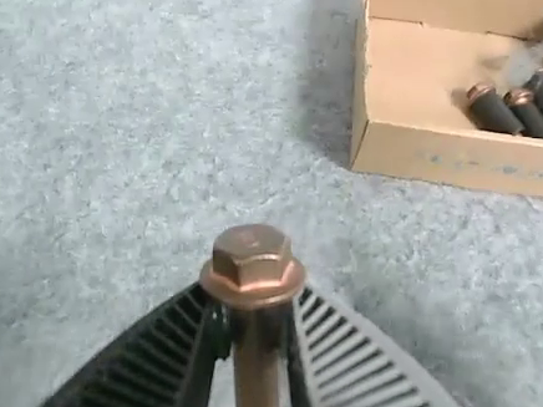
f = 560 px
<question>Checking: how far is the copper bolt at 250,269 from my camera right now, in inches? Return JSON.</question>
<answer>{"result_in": 4.3}</answer>
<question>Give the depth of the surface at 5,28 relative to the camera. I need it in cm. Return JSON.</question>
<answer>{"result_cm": 39.6}</answer>
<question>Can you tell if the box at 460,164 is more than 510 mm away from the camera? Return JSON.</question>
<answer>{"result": false}</answer>
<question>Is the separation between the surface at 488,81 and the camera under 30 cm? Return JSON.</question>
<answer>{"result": false}</answer>
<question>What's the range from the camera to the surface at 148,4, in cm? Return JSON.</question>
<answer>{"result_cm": 42.0}</answer>
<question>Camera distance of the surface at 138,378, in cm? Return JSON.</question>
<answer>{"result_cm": 9.1}</answer>
